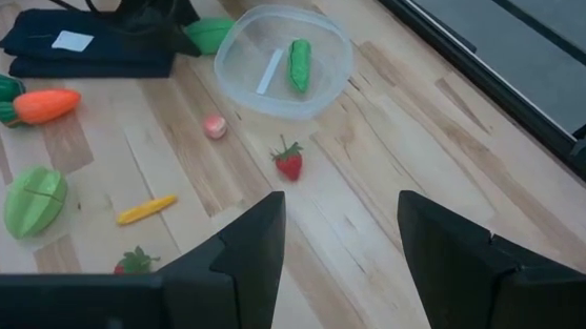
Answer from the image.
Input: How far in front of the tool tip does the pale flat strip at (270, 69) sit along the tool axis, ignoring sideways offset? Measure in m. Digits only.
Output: 0.404
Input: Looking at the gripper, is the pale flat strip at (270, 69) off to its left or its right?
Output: left
